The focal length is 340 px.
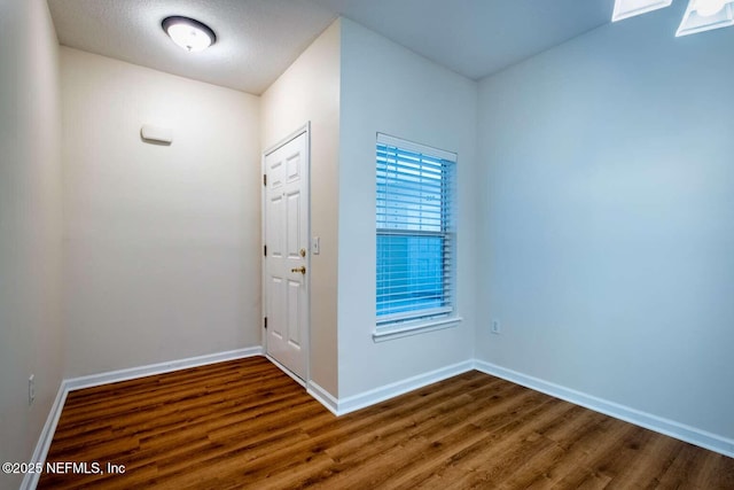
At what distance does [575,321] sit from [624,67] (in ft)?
6.02

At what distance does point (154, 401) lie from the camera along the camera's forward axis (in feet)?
8.29

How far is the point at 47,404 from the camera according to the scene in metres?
2.05

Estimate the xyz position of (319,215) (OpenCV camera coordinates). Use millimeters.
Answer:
(-361, -226, 2559)

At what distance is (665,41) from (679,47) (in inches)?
3.6

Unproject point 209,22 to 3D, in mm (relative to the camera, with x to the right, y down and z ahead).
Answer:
(-1118, -1578, 2395)

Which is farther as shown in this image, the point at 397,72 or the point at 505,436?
the point at 397,72

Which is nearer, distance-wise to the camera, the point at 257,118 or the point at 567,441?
the point at 567,441

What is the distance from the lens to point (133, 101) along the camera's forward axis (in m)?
2.95

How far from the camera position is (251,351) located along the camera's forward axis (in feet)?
11.7

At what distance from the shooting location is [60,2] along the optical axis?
7.23 ft

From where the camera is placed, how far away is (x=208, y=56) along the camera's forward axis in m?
2.83

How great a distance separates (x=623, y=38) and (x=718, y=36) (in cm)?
50

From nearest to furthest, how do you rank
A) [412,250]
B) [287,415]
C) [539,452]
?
[539,452], [287,415], [412,250]

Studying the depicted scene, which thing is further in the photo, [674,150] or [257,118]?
[257,118]

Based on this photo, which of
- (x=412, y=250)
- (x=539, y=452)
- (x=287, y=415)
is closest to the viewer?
(x=539, y=452)

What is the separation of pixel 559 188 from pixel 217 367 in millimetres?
3400

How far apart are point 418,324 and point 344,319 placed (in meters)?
0.74

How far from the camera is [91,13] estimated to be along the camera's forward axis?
2.30 m

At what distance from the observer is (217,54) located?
2801 mm

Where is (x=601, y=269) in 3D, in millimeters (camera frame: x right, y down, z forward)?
(1689, 173, 2432)

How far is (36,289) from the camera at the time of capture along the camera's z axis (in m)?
1.84

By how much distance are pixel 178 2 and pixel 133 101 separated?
1143mm
